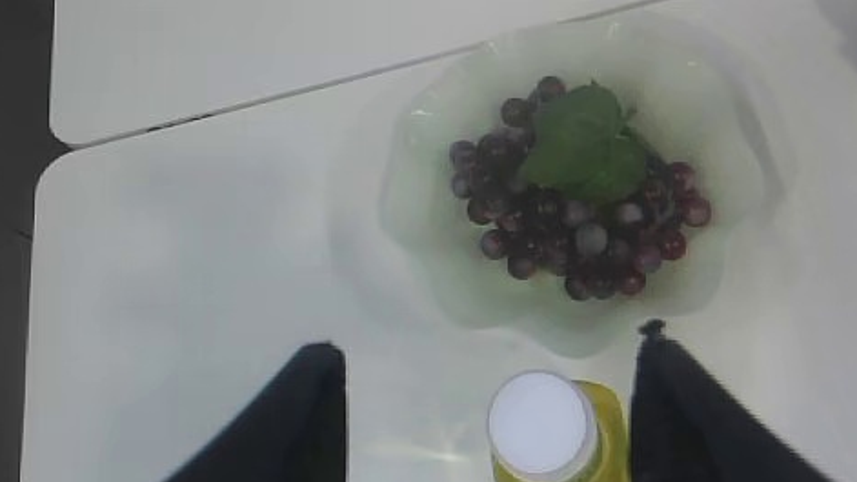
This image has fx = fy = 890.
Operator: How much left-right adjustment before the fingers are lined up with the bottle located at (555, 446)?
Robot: right: 0.028 m
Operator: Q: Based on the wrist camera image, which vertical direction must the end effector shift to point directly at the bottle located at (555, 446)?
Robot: down
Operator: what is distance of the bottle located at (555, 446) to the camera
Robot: 0.330 m
